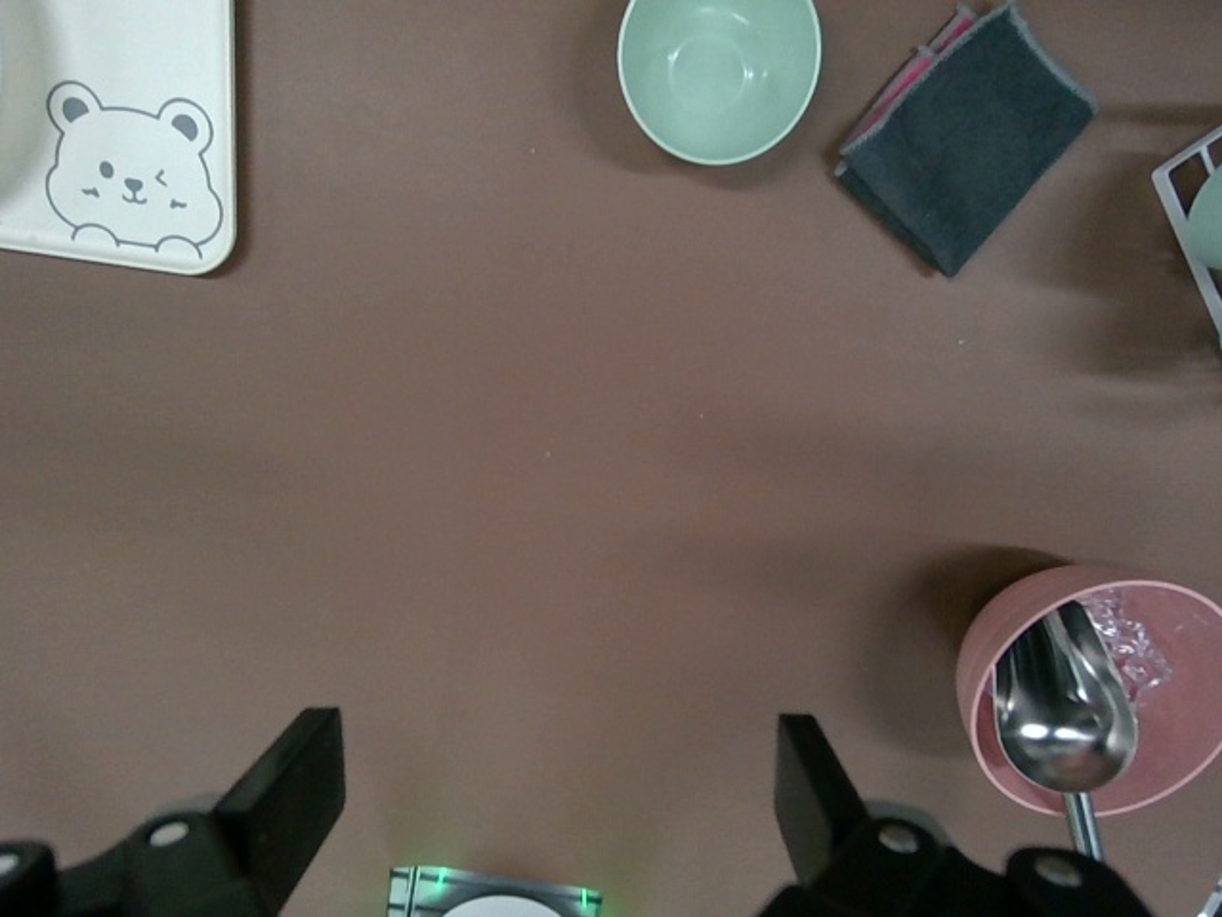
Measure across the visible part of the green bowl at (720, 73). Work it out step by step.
True size ≈ 11.8 cm
Edges: (621, 83), (816, 83)
Size in the image = 816 - 621 = 195 px
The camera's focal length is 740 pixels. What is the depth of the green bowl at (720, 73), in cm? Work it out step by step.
Depth = focal length · true size / size in the image = 740 · 11.8 / 195 = 44.8 cm
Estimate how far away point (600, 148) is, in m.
0.493
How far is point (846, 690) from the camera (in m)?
0.618
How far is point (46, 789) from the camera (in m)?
0.635
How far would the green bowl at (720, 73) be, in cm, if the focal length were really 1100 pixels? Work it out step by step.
Depth = focal length · true size / size in the image = 1100 · 11.8 / 195 = 66.6 cm
